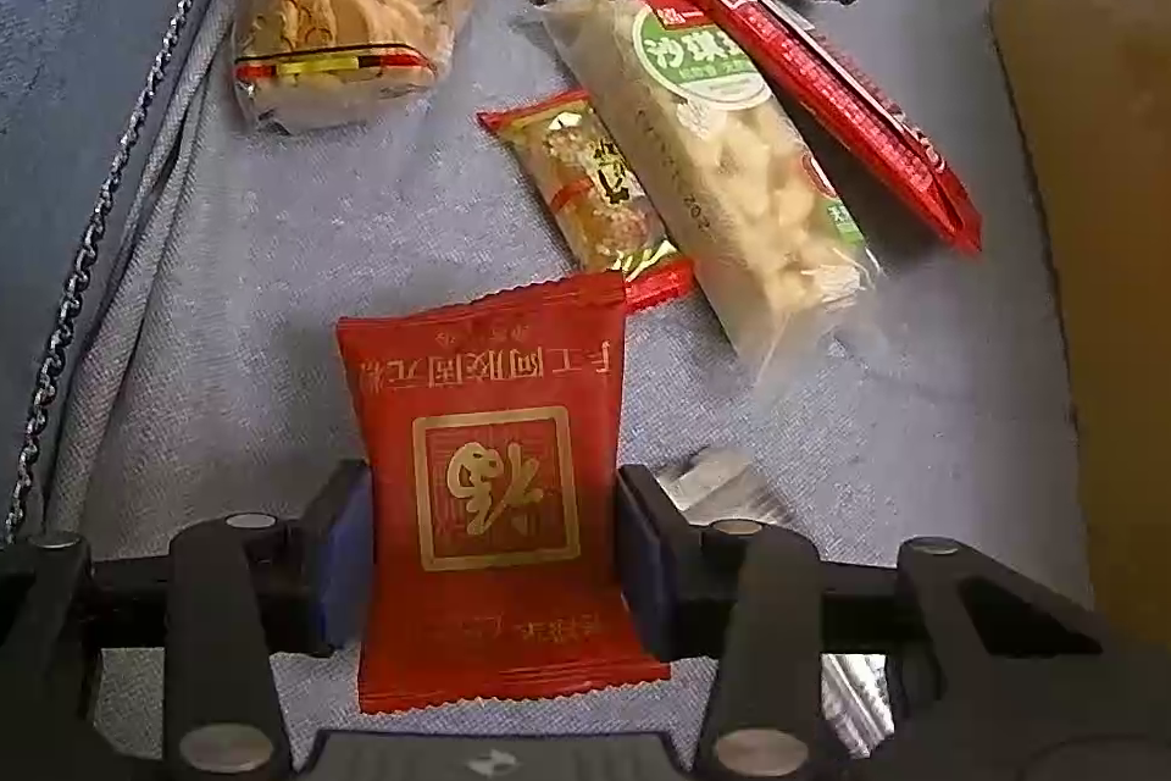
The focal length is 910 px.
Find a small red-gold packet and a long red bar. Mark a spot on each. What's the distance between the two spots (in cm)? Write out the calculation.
Small red-gold packet: at (587, 183), depth ≈ 23.0 cm
Long red bar: at (842, 97), depth ≈ 24.3 cm
Difference in the image plane ≈ 8.0 cm
Depth difference = 24.3 - 23.0 = 1.3 cm
Total distance = √(difference in the image plane² + depth difference²) = √(8.0² + 1.3²) = 8.1 cm
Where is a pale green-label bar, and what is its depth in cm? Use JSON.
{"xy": [720, 160], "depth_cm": 22.6}
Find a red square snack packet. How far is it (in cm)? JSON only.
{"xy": [494, 489], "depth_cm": 14.2}
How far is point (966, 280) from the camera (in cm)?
26.1
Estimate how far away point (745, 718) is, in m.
0.065
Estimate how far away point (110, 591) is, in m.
0.086
